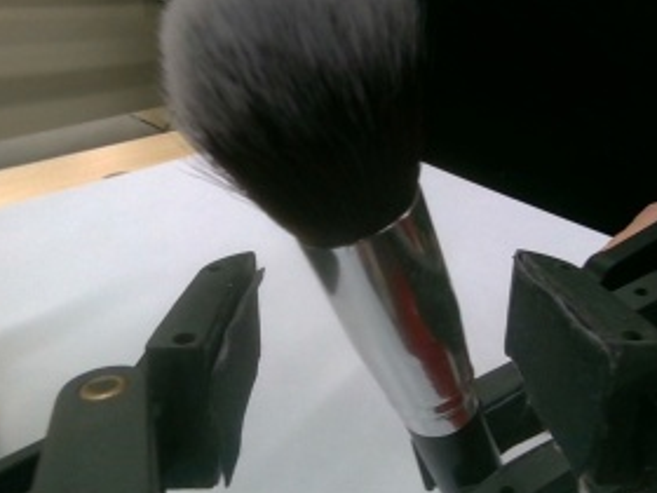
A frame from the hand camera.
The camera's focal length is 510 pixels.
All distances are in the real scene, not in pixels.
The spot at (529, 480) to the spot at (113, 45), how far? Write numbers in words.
One hundred seventy-six centimetres
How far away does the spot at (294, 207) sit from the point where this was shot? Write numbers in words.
Seven centimetres
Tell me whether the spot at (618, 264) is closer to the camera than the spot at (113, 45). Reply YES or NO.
YES
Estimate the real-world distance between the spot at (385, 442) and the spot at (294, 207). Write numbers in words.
Twenty centimetres
